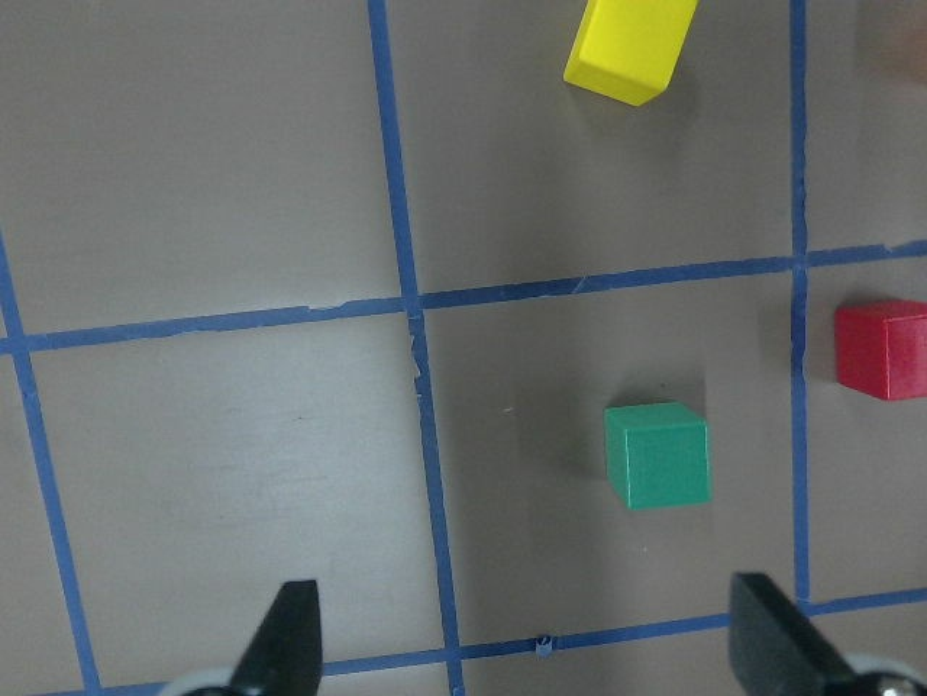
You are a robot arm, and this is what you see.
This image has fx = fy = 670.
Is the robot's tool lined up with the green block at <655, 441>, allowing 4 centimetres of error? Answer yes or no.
no

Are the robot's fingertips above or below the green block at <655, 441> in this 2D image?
below

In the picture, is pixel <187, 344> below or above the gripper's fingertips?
above

